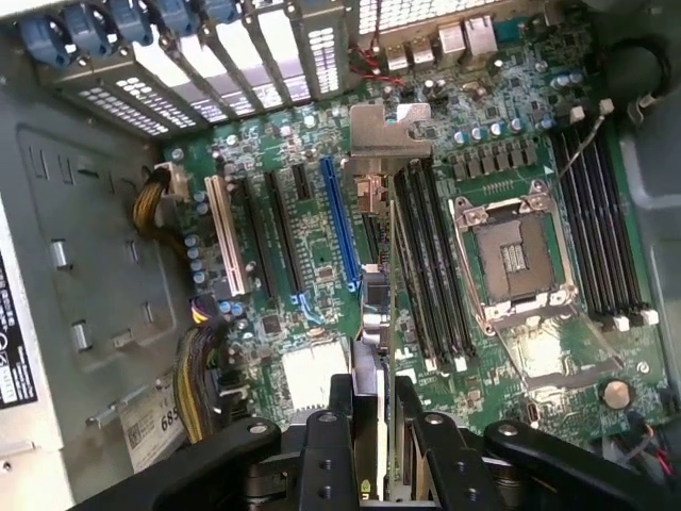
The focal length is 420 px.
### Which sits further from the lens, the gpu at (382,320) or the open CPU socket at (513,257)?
The open CPU socket.

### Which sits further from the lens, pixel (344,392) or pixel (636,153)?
Pixel (636,153).

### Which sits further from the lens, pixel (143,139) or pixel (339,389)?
Pixel (143,139).

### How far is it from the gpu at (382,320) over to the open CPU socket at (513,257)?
19.1 cm.

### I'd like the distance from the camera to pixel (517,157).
29.1 cm.

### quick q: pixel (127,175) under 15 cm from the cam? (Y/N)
N.

